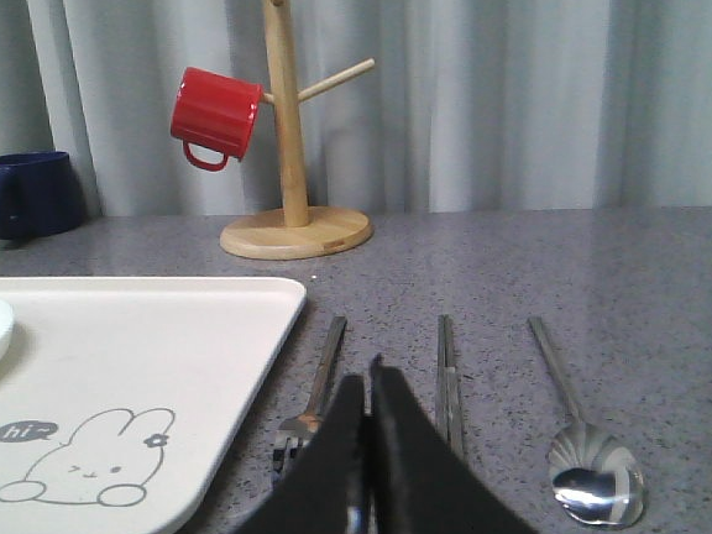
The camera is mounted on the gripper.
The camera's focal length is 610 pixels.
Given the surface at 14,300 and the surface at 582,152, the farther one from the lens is the surface at 582,152.
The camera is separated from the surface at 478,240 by 57.1 cm.
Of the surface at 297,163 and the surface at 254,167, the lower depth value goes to the surface at 297,163.
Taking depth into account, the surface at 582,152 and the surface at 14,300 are 54.5 cm apart.
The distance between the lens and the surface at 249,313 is 43.4 cm.
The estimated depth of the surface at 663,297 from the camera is 43.0 cm.
